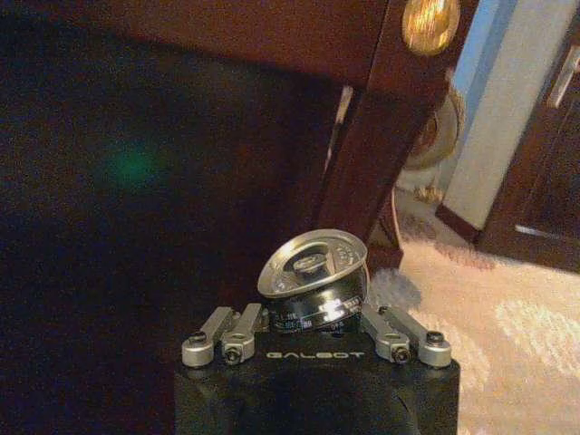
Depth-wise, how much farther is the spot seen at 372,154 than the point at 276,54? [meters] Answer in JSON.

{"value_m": 0.07}

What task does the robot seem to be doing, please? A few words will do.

Holding a crushed can

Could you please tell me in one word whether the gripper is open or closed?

Closed

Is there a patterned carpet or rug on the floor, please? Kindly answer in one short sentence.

Yes, the floor has a light patterned covering.

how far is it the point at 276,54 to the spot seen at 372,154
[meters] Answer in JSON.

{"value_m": 0.13}

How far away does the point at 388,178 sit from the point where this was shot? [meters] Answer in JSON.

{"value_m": 0.36}

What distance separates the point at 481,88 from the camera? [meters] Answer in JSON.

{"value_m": 2.51}

